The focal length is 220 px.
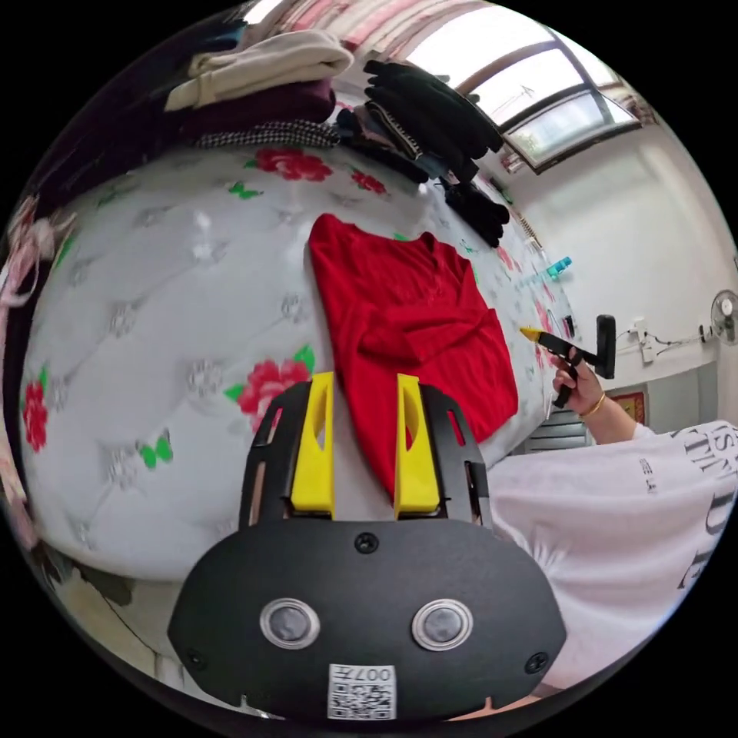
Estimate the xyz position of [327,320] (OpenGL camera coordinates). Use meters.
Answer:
(-0.045, 0.058, -0.219)

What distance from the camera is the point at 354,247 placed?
0.760 feet

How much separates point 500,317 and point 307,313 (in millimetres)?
436

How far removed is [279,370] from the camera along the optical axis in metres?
0.185

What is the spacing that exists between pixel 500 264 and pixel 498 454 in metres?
0.565

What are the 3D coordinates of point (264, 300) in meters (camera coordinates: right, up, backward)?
(-0.104, 0.073, -0.189)

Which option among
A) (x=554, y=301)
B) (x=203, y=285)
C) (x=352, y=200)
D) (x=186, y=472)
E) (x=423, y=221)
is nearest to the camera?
(x=186, y=472)

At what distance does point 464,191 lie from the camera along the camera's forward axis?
17.14 inches

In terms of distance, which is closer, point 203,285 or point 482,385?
point 203,285

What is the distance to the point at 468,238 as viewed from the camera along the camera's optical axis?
469mm

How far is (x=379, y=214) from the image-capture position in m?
0.305

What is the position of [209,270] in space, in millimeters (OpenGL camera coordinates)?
(-159, 104, -163)

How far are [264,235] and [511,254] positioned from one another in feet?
2.994

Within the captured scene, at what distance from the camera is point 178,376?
5.44 inches

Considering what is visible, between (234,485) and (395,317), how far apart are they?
0.238 meters

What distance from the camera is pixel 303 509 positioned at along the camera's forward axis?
60 millimetres

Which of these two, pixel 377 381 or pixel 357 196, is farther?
pixel 357 196

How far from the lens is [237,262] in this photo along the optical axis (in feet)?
0.588

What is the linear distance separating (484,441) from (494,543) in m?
0.315

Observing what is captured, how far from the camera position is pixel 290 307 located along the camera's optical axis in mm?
202

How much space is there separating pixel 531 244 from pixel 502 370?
1623mm

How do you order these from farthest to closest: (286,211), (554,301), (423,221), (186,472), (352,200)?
1. (554,301)
2. (423,221)
3. (352,200)
4. (286,211)
5. (186,472)

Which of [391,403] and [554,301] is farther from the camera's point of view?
[554,301]
